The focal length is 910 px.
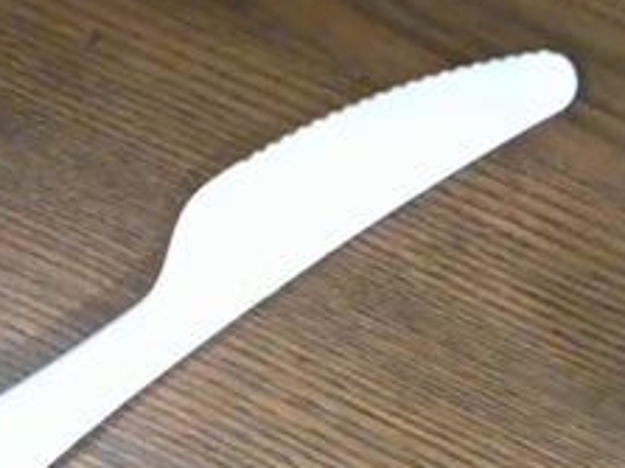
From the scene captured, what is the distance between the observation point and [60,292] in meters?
0.18

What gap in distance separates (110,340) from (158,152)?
3.4 cm

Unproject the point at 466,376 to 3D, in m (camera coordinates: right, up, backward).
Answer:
(0.027, -0.025, -0.159)

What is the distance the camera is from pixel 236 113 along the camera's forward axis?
170 millimetres

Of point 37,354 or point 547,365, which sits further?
point 37,354

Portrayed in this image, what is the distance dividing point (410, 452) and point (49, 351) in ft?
0.22

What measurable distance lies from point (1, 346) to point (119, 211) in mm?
32

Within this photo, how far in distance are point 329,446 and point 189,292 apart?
3.7 cm

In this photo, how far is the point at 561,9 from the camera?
15.8cm

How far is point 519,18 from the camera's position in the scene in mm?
160

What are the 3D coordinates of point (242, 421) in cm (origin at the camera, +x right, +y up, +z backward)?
(-1.1, -3.3, -16.7)

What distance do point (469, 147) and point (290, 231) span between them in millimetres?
35

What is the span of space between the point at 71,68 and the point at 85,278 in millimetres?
38

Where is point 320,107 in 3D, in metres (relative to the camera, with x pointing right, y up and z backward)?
(0.002, 0.023, -0.167)

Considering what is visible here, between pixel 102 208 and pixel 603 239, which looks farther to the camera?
pixel 102 208

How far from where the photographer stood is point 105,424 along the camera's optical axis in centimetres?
17.2

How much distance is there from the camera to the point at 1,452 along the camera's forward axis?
0.575 ft

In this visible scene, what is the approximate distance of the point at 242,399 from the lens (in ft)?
0.55

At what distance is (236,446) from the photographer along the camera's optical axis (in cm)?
16.7

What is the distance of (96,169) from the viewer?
0.17 metres
